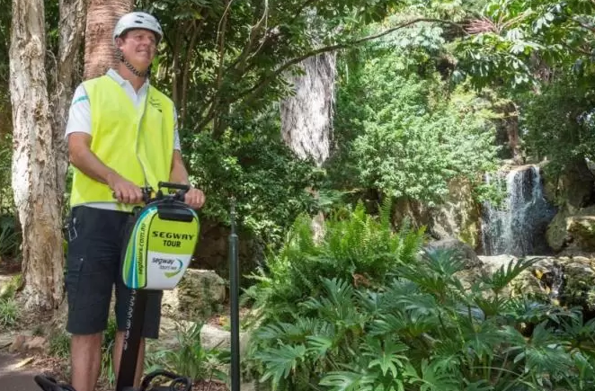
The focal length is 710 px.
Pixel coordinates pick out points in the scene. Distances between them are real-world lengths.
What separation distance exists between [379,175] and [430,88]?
15.9 feet

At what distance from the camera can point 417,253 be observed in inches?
233

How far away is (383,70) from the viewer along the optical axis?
20.5m

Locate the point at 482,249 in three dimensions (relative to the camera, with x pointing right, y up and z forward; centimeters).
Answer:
(595, -175, 2387)

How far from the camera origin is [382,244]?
19.4ft

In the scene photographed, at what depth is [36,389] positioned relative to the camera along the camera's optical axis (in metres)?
5.46

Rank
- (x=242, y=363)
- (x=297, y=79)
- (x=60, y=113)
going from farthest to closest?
(x=297, y=79)
(x=60, y=113)
(x=242, y=363)

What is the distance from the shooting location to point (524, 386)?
3461 millimetres

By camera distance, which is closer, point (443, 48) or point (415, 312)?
point (415, 312)

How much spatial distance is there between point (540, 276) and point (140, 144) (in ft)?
34.4

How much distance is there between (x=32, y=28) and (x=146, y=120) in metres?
6.76

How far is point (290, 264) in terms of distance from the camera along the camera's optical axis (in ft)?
19.4

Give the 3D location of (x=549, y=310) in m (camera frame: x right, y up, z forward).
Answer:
(1.29, -0.59, 3.83)

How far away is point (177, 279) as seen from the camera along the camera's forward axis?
279 cm

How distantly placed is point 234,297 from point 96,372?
5.91 ft

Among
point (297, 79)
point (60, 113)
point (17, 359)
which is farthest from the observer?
point (297, 79)

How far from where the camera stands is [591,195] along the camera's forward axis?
2208 centimetres

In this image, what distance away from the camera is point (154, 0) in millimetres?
11329

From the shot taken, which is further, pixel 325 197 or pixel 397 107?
pixel 397 107

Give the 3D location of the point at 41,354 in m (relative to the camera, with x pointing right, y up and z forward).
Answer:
(-2.49, -1.56, 6.74)

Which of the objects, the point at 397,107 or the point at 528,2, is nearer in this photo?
the point at 528,2

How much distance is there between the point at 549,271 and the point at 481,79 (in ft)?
12.0

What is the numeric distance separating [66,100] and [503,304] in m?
7.26
